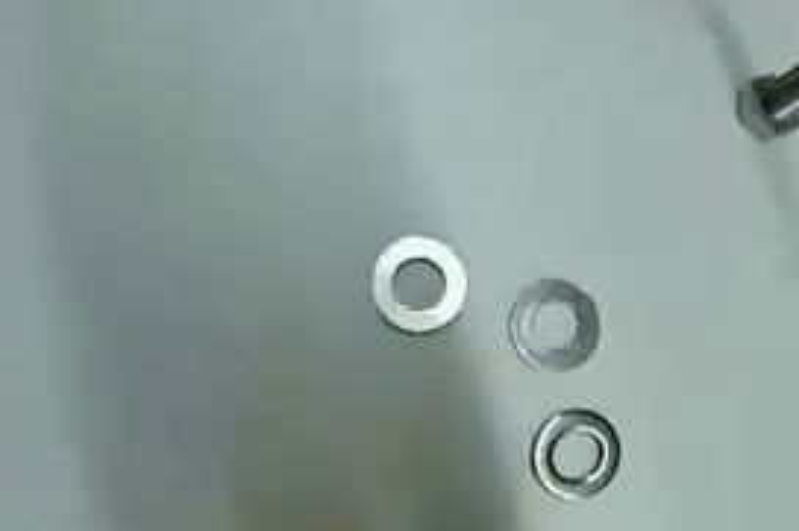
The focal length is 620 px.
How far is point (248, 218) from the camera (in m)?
0.127
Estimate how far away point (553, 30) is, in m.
0.135
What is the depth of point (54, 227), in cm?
12.5
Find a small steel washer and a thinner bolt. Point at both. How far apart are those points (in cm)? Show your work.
Small steel washer: at (412, 250), depth: about 12.8 cm
Thinner bolt: at (771, 104), depth: about 12.9 cm
Gap across the image: about 9.6 cm
Depth gap = 12.9 - 12.8 = 0.1 cm
Distance = sqrt(gap across the image^2 + depth gap^2) = sqrt(9.6^2 + 0.1^2) = 9.6 cm
